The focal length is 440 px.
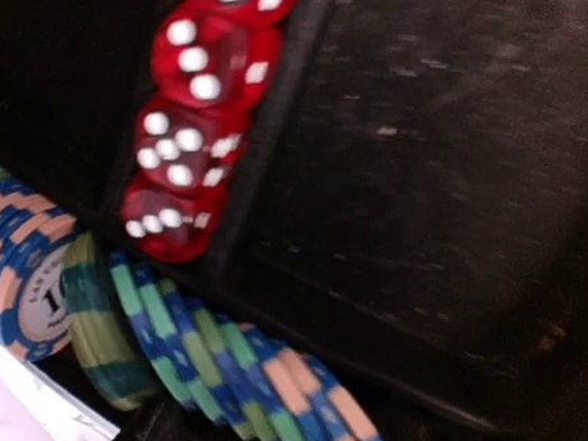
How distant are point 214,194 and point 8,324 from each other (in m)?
0.056

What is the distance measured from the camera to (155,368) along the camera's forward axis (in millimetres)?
79

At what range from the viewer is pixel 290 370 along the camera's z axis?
79 mm

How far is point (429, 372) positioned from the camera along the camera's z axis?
87 mm

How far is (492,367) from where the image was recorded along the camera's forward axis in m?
0.088

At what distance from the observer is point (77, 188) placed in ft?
0.302

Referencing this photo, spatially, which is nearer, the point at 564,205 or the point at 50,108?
the point at 564,205

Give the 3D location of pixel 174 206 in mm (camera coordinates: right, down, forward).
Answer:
(-22, -2, 78)

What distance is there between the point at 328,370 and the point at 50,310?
0.207 ft

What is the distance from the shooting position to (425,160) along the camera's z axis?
0.242ft

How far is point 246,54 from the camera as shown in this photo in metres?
0.064

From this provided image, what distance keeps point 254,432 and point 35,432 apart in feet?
0.866

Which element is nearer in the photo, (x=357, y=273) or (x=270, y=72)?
(x=270, y=72)

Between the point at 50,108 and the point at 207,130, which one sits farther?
the point at 50,108

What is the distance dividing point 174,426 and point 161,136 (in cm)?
6.1

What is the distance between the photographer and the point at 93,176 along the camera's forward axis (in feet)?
0.312

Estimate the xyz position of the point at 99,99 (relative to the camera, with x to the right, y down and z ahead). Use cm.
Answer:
(-4.4, -2.7, 9.0)

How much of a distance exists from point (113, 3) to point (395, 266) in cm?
8.0

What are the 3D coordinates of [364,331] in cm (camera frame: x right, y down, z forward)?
(1.5, 2.3, 8.9)

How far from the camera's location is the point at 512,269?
0.252 ft

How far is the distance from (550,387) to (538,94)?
0.062m
